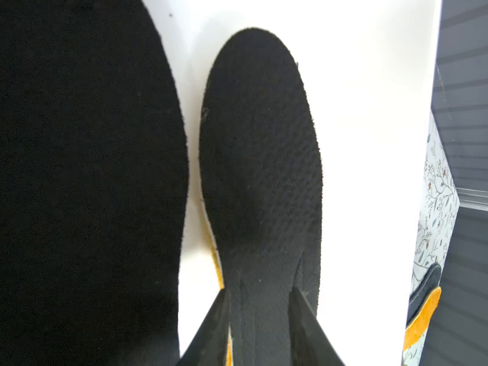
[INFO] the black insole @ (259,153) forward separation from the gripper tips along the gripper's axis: 4cm.
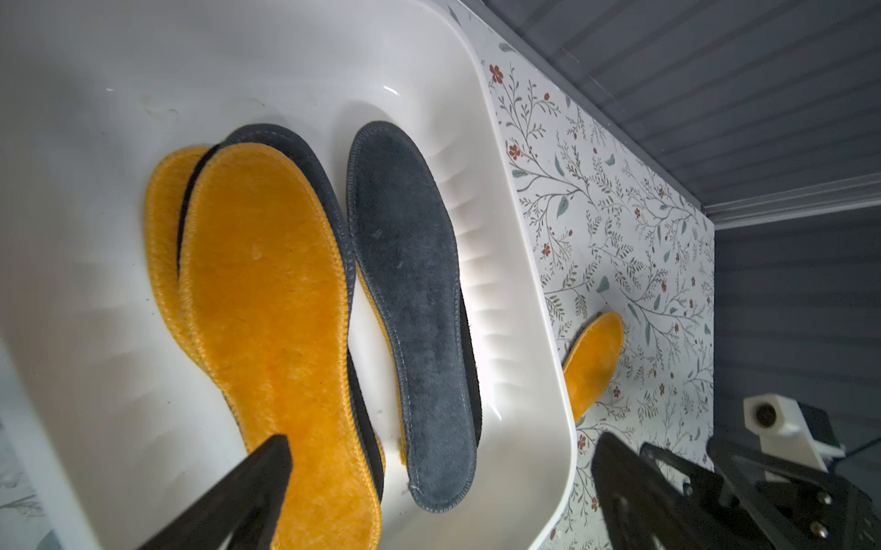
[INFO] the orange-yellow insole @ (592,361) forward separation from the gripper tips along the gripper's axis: 22cm.
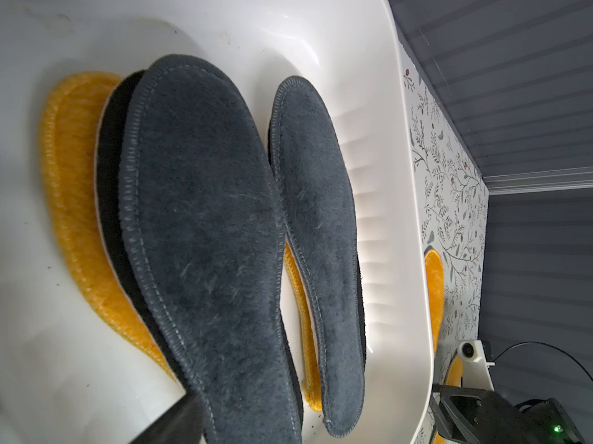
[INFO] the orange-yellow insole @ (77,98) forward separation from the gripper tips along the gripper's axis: 7cm.
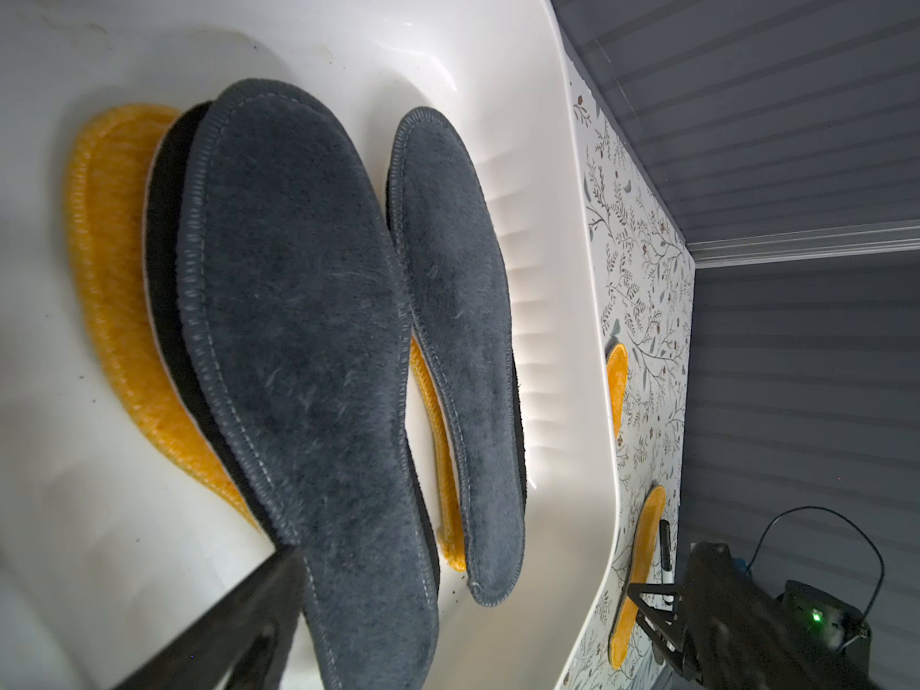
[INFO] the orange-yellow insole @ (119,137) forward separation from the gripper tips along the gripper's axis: 7cm.
